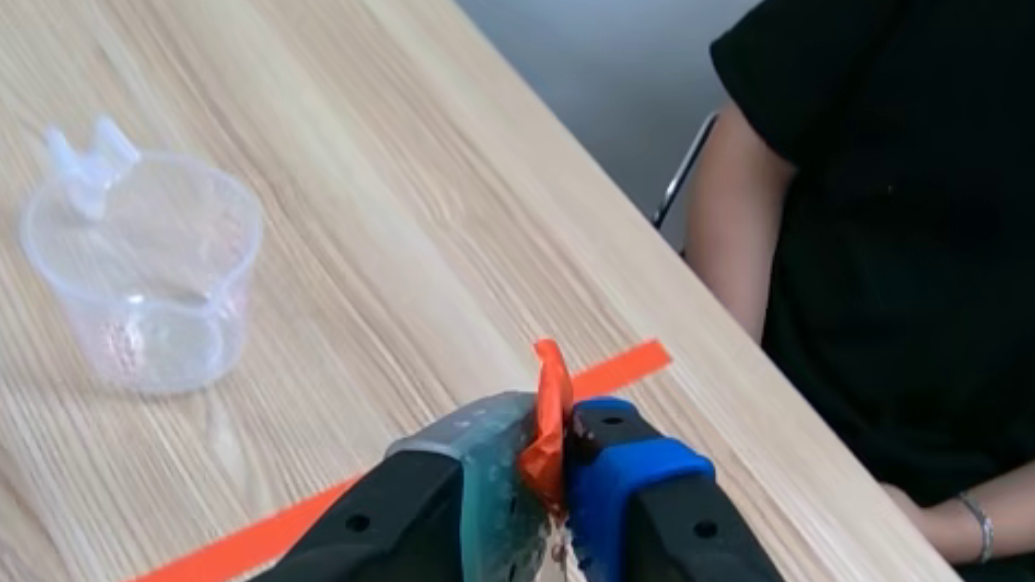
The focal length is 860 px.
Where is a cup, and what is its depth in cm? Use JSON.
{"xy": [141, 239], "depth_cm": 42.3}
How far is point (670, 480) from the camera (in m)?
0.101
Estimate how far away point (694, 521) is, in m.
0.091
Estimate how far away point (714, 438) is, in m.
0.515
